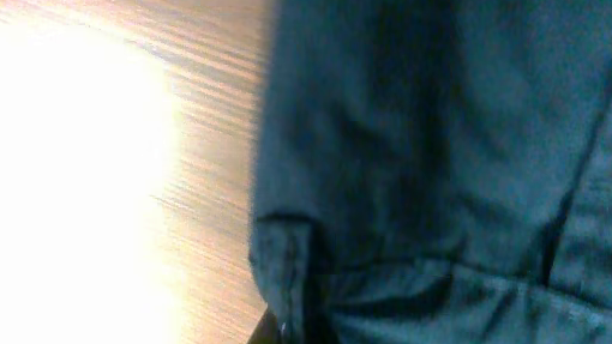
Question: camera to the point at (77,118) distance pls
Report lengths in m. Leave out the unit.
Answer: 0.121

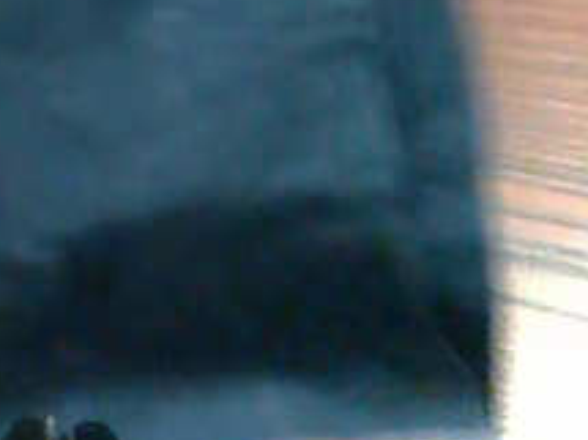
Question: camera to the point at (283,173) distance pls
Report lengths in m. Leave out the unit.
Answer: 0.220

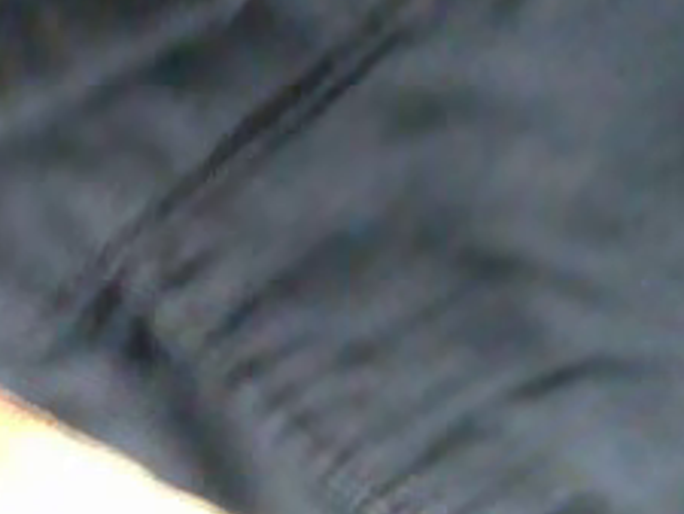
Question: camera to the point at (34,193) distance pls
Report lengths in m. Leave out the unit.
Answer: 0.136

